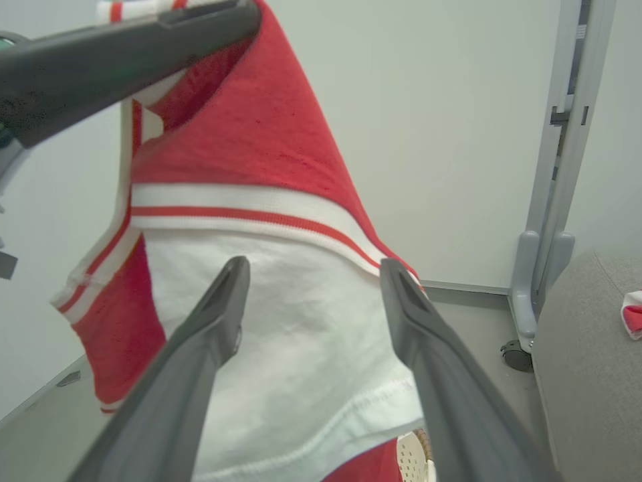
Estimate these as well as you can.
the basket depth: 0.43 m
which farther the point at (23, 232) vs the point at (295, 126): The point at (23, 232)
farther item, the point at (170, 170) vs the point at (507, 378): The point at (507, 378)
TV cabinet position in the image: Not visible
